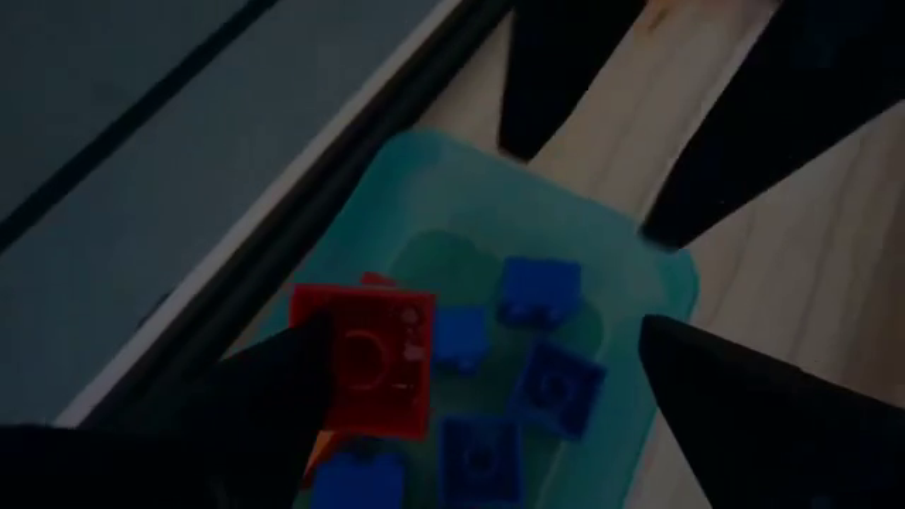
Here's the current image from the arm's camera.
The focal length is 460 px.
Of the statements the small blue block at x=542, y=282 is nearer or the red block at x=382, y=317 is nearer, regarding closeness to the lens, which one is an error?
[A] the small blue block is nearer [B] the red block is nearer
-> A
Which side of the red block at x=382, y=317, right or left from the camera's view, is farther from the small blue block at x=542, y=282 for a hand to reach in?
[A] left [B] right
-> A
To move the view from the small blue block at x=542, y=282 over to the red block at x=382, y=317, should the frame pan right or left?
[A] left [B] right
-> A
